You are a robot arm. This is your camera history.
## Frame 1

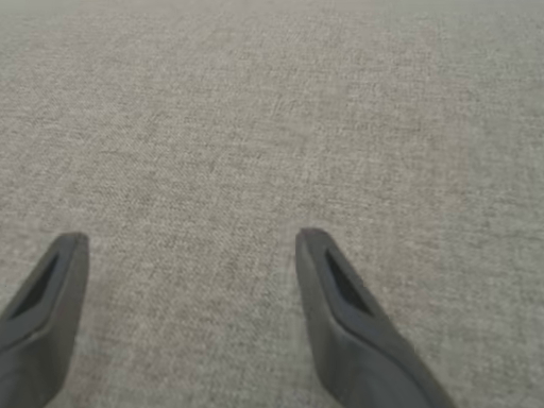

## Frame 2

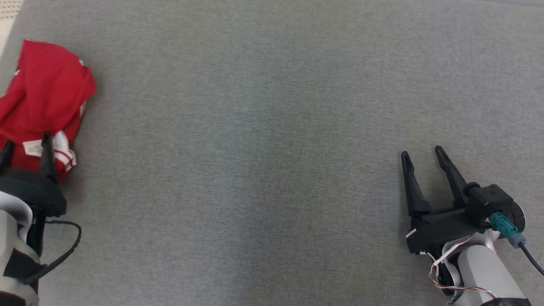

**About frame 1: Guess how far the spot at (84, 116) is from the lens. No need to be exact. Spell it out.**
Seventeen centimetres.

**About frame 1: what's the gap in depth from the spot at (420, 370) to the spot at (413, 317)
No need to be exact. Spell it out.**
Three centimetres.

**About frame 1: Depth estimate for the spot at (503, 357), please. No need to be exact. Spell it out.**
Ten centimetres.

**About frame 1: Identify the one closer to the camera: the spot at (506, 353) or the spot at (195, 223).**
The spot at (506, 353).

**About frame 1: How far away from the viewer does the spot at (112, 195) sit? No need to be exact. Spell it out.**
Fourteen centimetres.

